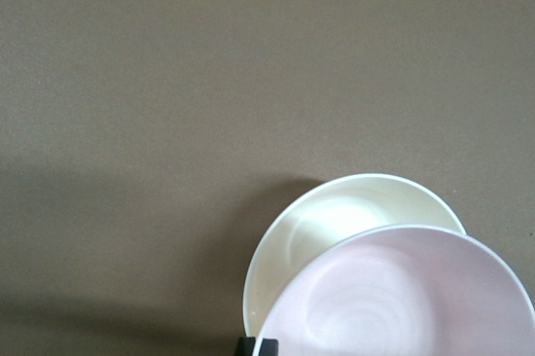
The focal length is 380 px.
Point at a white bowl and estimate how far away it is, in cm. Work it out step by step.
Pixel: (341, 212)
Edge pixels: (245, 280), (430, 191)
Size in the image = √((430 - 245)² + (280 - 191)²) = 205 px
True size ≈ 10.9 cm
Depth = focal length × true size / size in the image = 380 × 10.9 / 205 = 20.2 cm
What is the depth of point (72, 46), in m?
0.17
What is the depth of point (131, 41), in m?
0.18
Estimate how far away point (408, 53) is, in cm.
20.9
